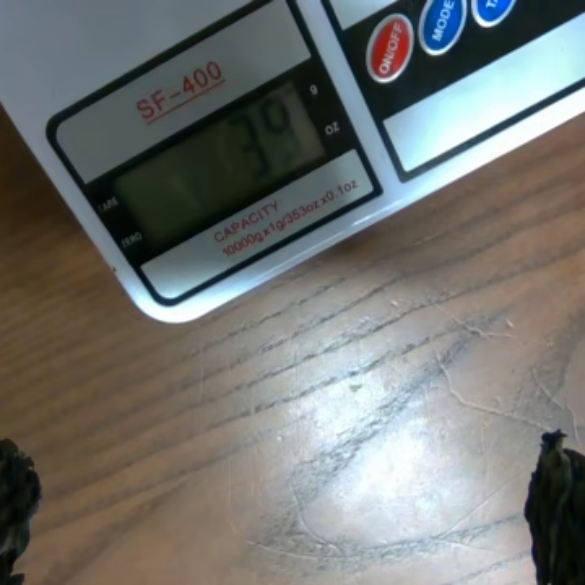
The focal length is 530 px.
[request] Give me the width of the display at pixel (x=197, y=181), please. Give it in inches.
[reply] The display at pixel (x=197, y=181): about 0.8 inches.
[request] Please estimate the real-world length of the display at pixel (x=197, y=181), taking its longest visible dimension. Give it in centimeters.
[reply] 5.2 centimeters, roughly.
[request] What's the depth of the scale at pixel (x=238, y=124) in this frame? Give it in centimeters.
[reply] I'd estimate 13.2 centimeters.
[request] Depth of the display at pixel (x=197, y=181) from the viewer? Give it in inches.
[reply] 5.3 inches, roughly.
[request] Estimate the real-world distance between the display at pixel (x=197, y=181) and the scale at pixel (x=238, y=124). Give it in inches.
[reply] About 0.7 inches, straight-line.
